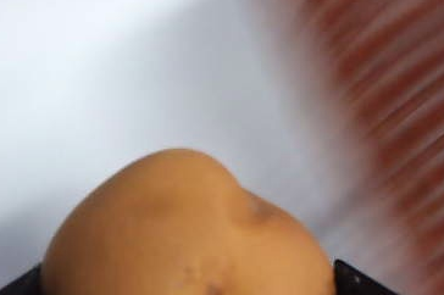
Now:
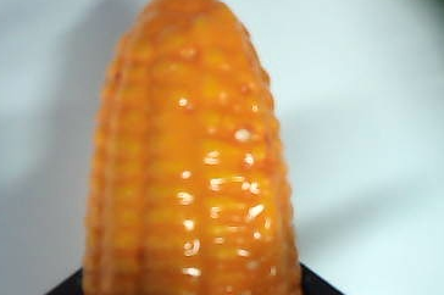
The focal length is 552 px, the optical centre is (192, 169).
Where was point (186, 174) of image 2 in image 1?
out of view
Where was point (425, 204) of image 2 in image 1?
out of view
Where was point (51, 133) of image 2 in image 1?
out of view
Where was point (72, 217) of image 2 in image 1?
out of view
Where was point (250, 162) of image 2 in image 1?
out of view
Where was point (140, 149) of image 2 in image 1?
out of view
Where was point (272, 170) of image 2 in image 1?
out of view
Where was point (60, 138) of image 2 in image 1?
out of view
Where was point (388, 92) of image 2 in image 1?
out of view
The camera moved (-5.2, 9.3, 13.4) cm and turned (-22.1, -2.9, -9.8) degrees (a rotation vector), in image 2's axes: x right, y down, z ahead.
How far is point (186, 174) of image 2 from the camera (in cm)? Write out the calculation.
In image 1: out of view, so can't triangulate
Depth ≈ 9.5 cm
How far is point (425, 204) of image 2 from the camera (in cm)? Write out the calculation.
In image 1: out of view, so can't triangulate
Depth ≈ 19.3 cm
